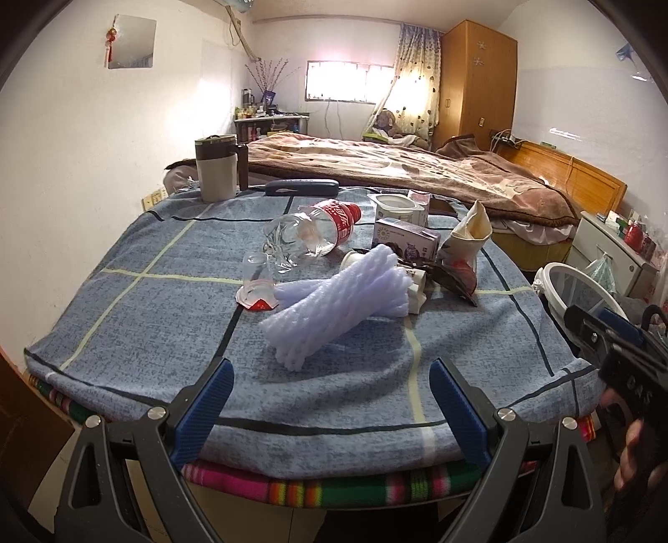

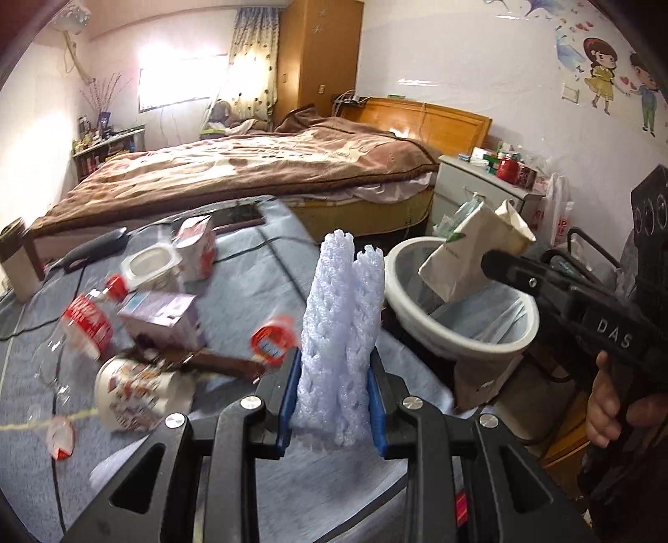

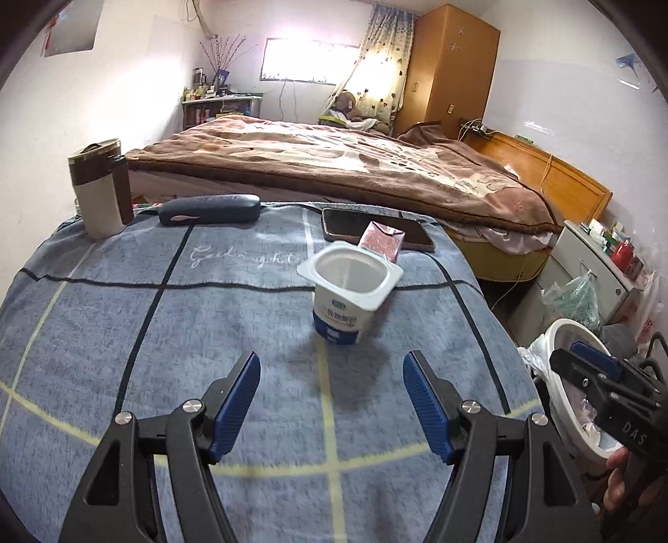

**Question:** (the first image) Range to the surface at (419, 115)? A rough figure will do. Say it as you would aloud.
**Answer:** Two hundred twenty-seven centimetres

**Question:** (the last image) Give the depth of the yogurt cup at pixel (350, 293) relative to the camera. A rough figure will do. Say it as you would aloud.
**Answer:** Seventeen centimetres

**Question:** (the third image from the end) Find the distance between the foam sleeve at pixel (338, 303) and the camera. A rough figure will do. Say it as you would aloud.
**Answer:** Seventeen centimetres

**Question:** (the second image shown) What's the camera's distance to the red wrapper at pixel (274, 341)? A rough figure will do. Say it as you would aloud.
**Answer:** Twenty-one centimetres

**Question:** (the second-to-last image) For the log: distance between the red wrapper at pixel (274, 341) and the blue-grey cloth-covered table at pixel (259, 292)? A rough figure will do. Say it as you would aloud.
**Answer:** Eight centimetres

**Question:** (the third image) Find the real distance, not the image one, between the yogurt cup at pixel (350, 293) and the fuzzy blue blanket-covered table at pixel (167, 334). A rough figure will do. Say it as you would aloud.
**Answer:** Fifteen centimetres

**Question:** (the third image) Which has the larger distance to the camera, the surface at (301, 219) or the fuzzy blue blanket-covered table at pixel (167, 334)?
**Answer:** The surface at (301, 219)

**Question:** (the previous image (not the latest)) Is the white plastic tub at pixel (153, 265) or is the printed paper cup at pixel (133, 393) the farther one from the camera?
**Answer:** The white plastic tub

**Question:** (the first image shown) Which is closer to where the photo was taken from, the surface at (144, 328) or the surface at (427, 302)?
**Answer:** The surface at (144, 328)

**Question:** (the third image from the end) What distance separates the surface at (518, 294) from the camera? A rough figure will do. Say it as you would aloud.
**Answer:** Twenty-seven centimetres

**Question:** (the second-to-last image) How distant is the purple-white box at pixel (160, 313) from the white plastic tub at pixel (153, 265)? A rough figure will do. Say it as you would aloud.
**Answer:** Eight centimetres

